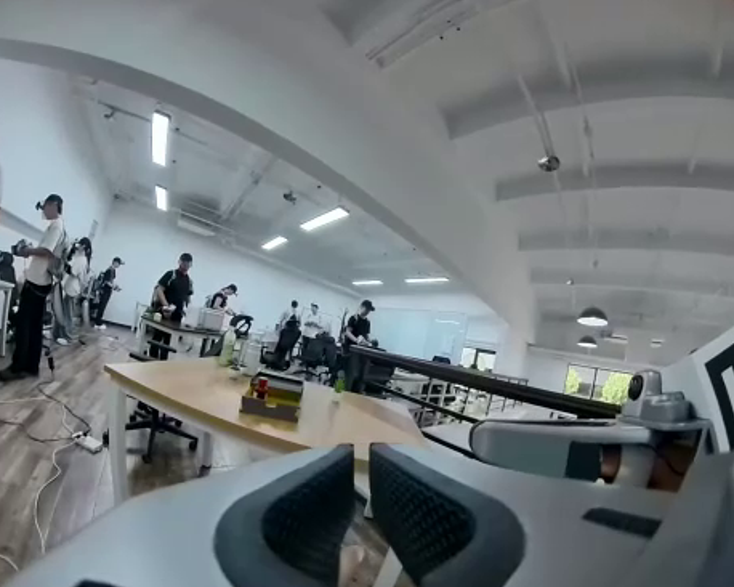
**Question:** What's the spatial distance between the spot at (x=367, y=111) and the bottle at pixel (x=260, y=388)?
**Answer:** 2.22 m

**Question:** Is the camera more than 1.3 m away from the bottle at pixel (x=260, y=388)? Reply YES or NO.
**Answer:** NO

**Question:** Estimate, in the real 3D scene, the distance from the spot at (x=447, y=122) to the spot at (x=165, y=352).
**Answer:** 3.77 m

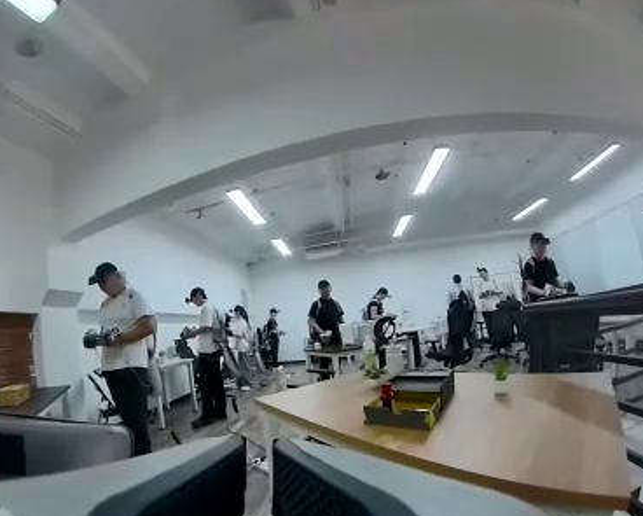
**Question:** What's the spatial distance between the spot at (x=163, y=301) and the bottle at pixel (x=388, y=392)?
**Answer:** 3.83 m

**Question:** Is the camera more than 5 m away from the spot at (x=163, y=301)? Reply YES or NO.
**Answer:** NO

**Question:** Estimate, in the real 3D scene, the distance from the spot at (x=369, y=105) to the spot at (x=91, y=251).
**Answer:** 3.15 m

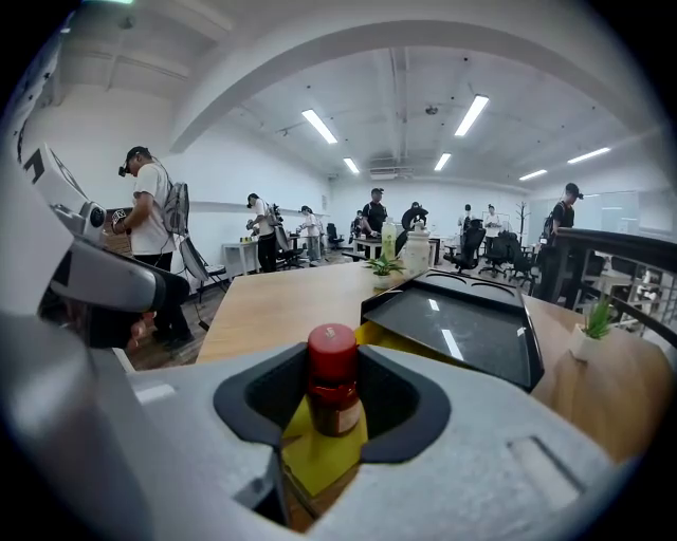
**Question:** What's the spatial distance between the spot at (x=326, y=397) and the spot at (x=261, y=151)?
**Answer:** 4.29 m

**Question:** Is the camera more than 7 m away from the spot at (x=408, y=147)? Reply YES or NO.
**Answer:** NO

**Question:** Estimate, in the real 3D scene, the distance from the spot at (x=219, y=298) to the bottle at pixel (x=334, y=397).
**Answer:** 2.80 m

